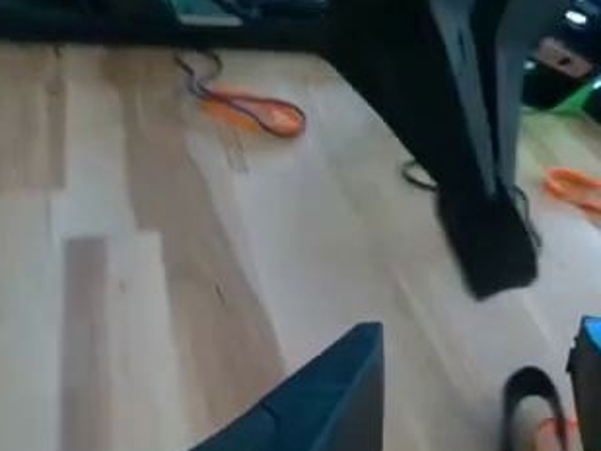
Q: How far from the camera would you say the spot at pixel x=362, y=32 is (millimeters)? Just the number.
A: 193
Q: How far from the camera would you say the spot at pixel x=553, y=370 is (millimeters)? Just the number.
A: 291
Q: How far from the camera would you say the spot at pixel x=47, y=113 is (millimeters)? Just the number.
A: 428
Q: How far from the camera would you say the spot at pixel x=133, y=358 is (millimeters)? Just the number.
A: 283
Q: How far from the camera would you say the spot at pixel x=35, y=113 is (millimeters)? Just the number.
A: 427
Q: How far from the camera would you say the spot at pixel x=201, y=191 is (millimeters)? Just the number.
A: 380
